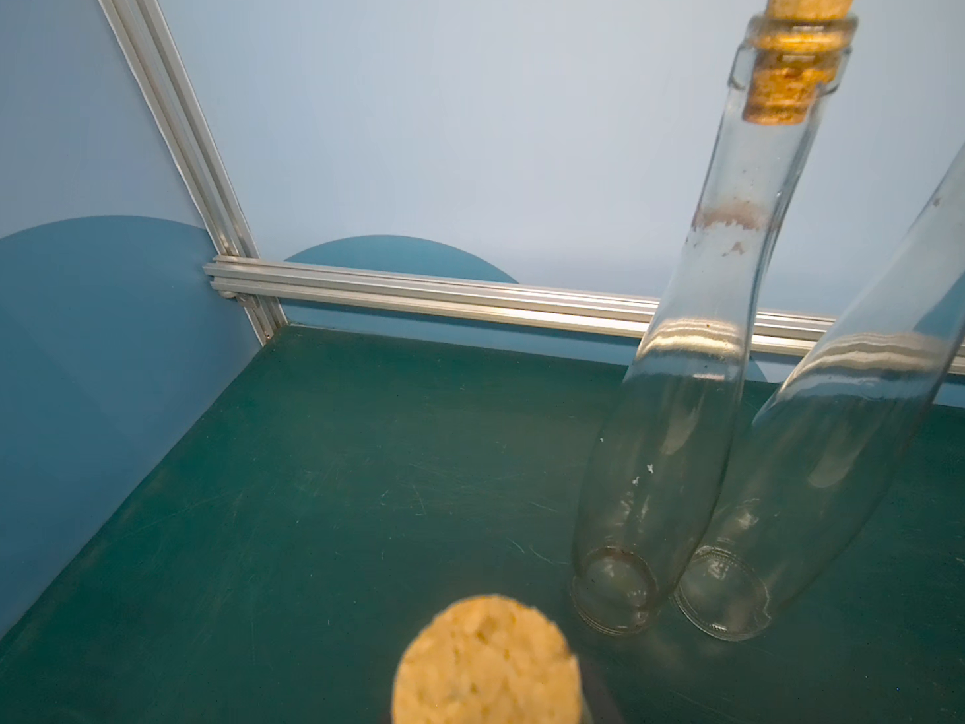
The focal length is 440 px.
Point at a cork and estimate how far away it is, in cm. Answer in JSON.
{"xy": [486, 690], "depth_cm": 7.2}
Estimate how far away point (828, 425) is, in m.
0.195
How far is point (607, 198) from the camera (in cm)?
43.5
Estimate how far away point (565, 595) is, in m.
0.345
